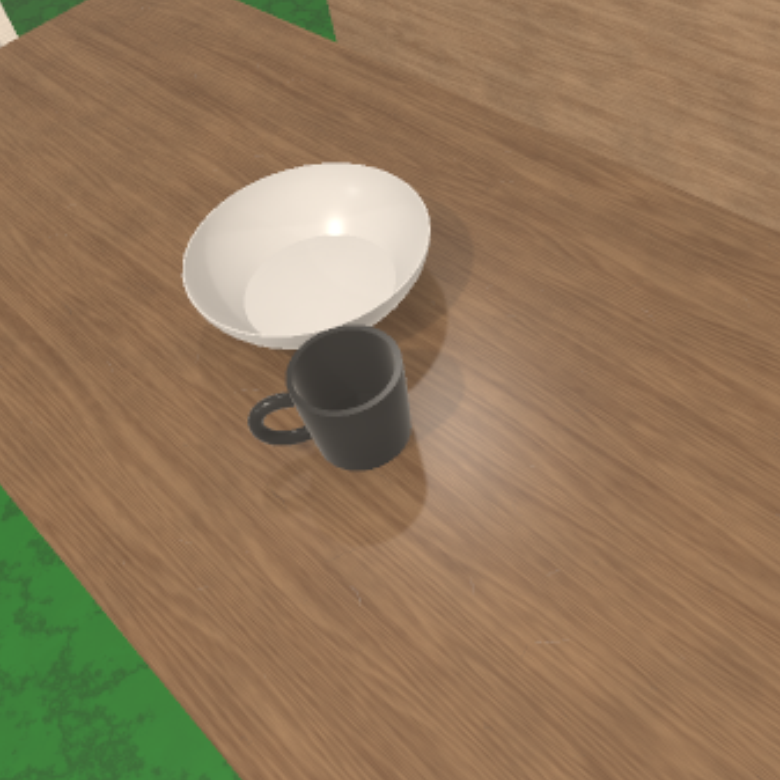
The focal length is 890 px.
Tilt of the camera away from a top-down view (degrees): 40
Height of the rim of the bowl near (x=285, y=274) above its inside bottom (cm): 4.6
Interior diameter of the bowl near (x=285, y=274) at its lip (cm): 18.1
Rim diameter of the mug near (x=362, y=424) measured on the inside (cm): 6.5
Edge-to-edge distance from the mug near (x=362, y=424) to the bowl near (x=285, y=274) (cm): 1.1
